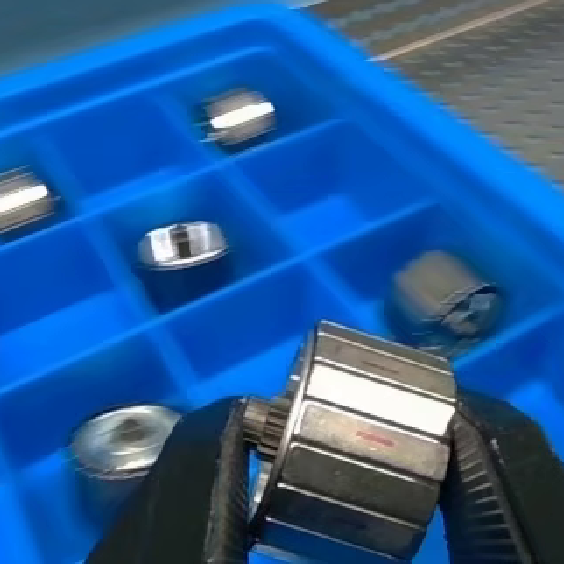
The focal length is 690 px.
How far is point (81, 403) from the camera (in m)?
0.197
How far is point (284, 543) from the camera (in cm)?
9.1
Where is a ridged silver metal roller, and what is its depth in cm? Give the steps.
Position in the image: (351, 445)
Opposite edges: (246, 423), (441, 478)
Size in pixels = √((441 − 246)² + (478 − 423)²) = 203 px
Real size ≈ 2.6 cm
Distance = focal length × real size / size in pixels = 690 × 2.6 / 203 = 8.8 cm
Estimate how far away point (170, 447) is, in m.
0.082
